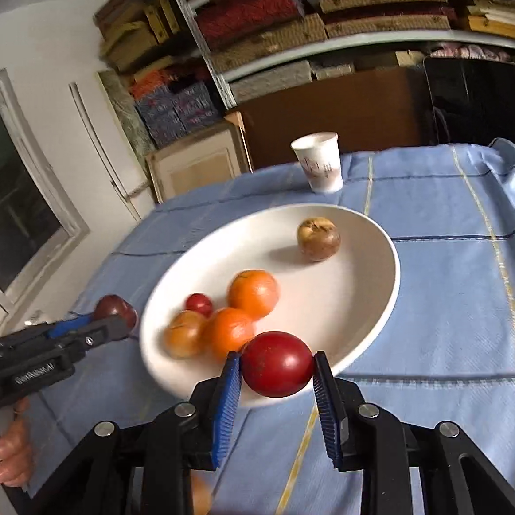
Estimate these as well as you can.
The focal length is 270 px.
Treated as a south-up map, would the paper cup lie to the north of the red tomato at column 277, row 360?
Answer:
no
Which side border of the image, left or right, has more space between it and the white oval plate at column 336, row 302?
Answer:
left
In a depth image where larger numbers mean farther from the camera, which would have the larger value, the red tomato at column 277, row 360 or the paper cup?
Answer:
the paper cup
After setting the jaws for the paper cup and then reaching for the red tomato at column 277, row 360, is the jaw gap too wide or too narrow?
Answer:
too wide
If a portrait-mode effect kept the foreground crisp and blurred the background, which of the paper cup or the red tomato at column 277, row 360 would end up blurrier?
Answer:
the paper cup
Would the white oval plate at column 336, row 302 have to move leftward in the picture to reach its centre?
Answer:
yes
